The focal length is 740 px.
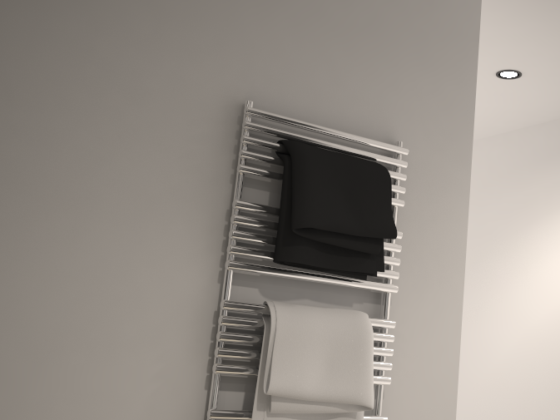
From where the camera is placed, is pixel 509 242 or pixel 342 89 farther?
pixel 509 242

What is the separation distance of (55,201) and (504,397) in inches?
106

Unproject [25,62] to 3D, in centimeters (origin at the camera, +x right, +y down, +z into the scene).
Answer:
(-52, -30, 153)

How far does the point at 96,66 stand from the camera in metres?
1.60

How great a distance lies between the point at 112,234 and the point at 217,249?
0.24 meters

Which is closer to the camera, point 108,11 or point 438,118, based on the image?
point 108,11

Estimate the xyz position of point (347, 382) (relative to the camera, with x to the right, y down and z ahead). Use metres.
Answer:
(0.15, 0.40, 1.69)

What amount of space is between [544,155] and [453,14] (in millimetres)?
1690

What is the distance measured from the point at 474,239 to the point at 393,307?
2137 millimetres

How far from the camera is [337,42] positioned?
190cm

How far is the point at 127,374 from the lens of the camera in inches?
61.7

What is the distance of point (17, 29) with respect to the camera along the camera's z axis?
60.3 inches

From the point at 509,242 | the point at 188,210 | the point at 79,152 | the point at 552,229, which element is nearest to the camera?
the point at 79,152

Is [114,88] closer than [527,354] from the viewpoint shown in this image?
Yes

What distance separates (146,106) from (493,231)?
2583 millimetres

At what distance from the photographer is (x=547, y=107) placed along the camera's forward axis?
11.1 feet

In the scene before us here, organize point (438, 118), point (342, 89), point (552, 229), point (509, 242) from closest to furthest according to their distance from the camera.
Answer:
point (342, 89)
point (438, 118)
point (552, 229)
point (509, 242)

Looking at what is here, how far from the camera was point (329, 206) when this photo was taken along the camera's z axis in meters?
1.68

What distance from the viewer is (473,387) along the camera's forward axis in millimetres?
3726

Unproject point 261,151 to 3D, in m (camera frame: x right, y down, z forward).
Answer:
(-0.04, -0.14, 1.76)

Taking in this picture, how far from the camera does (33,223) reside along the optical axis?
4.95 feet

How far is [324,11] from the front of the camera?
189cm

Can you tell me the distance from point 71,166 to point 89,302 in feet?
0.93
